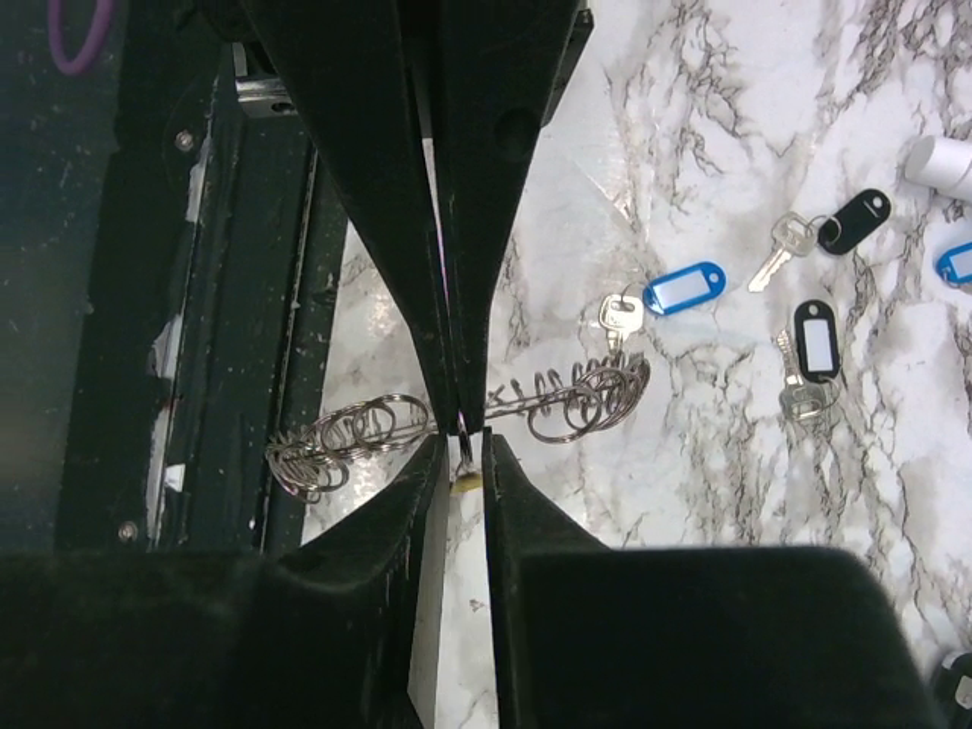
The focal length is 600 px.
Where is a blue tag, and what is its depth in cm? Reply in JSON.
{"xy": [696, 284], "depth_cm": 34.5}
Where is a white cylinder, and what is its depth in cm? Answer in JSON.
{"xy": [939, 160], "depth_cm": 32.0}
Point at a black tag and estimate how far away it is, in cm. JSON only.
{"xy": [861, 216], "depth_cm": 34.2}
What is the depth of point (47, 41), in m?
0.371
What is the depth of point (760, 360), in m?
0.345
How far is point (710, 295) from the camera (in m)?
0.345
